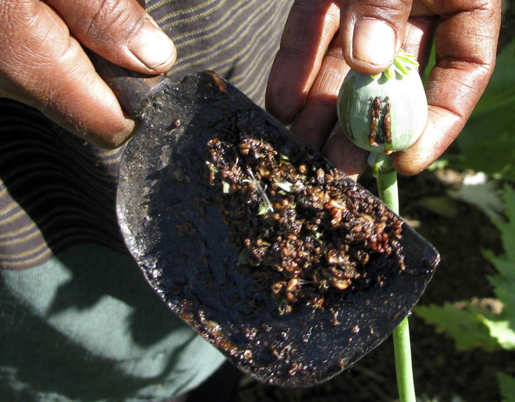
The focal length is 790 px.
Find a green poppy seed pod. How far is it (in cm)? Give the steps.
Location: (383, 107)
Edges: (351, 140), (418, 73)
Apparent size = √((418 - 351)² + (140 - 73)²) = 95 px
Real size ≈ 3.7 cm
Depth = focal length · real size / apparent size = 790 · 3.7 / 95 = 30.8 cm
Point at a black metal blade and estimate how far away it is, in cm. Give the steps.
Location: (214, 249)
Edges: (139, 131), (375, 346)
Apparent size = √((375 - 139)² + (346 - 131)²) = 319 px
Real size ≈ 13.7 cm
Depth = focal length · real size / apparent size = 790 · 13.7 / 319 = 33.9 cm
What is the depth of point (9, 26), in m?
0.301
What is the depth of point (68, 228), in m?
0.380
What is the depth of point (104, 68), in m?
0.326
